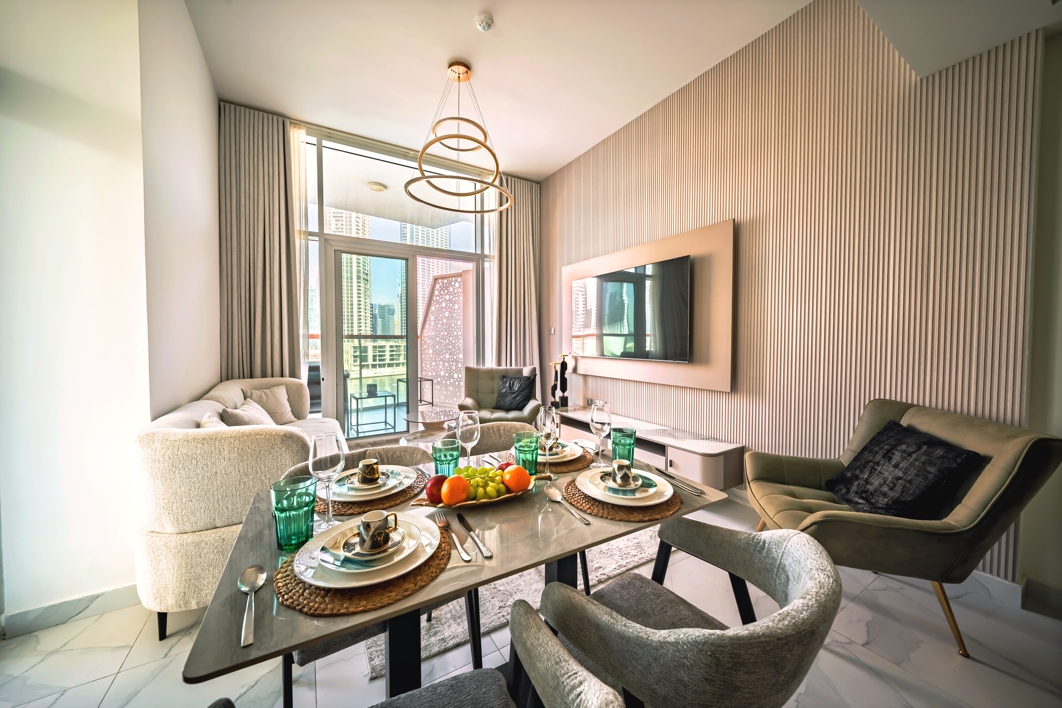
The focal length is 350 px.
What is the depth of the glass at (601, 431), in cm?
126.7
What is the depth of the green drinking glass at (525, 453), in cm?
118.8
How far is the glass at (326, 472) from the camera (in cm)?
82.4
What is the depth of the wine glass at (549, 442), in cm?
117.2
